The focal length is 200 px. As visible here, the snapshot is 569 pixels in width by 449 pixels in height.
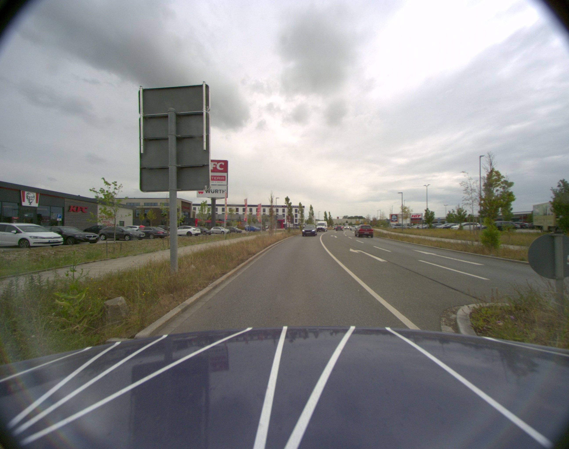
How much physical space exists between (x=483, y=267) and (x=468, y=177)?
58.0 ft

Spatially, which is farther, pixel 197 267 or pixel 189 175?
pixel 197 267

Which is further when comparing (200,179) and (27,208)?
(27,208)

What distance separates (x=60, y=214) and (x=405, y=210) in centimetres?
5711

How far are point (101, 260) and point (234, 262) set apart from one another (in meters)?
5.98

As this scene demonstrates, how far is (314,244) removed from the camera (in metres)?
16.5

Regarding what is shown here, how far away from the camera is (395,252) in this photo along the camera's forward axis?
38.8 feet

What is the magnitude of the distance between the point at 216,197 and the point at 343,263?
52.0m

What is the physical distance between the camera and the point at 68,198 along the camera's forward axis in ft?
103

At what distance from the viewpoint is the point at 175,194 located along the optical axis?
653 cm

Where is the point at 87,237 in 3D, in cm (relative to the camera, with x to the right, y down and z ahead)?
(-1557, 83, 1567)

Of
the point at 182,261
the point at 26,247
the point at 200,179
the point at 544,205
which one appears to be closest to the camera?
the point at 200,179

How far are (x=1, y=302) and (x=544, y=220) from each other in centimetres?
3710

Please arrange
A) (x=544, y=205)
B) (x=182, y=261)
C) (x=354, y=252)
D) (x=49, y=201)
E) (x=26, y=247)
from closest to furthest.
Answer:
(x=182, y=261), (x=354, y=252), (x=26, y=247), (x=544, y=205), (x=49, y=201)

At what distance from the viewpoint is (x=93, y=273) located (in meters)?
6.68

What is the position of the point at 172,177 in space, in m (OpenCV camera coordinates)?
(-3.64, -1.57, 6.44)

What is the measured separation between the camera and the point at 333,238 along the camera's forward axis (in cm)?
2273

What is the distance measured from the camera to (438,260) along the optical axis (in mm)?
9514

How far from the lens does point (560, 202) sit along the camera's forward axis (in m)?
17.8

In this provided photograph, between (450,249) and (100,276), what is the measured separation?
57.3 ft

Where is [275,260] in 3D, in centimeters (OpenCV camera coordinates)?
(-49, 162, 964)

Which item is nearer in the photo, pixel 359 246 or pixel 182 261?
pixel 182 261

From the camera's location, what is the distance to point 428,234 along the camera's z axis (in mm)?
25975
